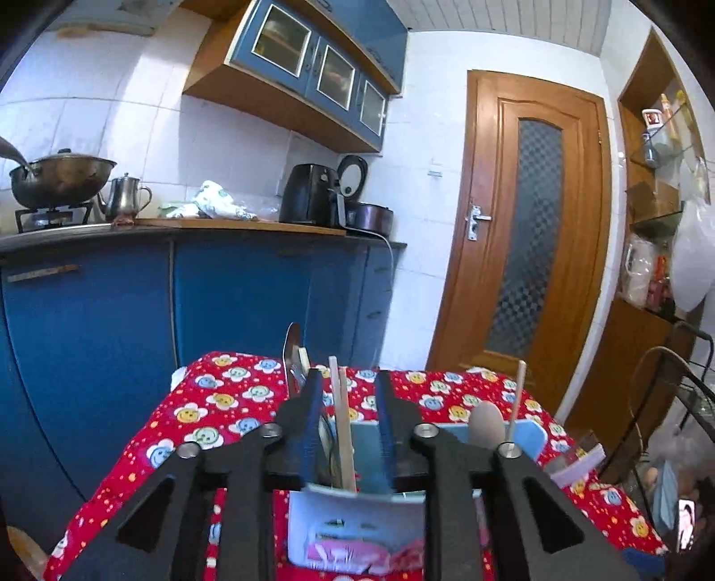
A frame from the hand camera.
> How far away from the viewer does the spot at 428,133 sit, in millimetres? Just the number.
1303
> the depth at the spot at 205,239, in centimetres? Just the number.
51.5
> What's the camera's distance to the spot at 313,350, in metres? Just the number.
1.014
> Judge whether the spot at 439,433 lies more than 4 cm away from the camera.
Yep.
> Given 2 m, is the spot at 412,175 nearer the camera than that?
Yep.
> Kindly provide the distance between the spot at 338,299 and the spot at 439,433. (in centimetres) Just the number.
100.5
